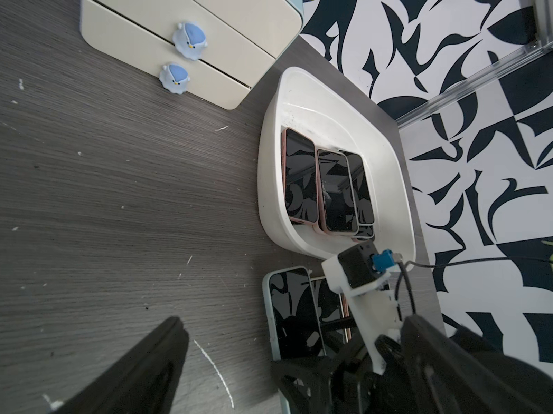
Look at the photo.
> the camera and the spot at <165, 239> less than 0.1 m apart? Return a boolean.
false
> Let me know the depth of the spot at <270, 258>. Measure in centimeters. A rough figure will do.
32 cm from the camera.
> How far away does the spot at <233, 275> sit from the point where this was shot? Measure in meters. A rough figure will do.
Roughly 0.28 m from the viewpoint.
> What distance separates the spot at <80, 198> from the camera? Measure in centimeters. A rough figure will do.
The spot at <80, 198> sits about 22 cm away.
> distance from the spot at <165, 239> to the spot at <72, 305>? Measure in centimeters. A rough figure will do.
About 8 cm apart.
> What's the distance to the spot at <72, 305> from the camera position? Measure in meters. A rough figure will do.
Roughly 0.20 m from the viewpoint.
